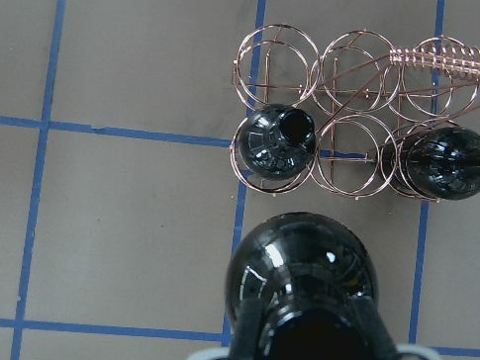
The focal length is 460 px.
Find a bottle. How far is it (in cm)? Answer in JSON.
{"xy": [276, 136], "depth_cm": 32.9}
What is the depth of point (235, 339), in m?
0.13
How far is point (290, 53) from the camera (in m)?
0.59
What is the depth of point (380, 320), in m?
0.14
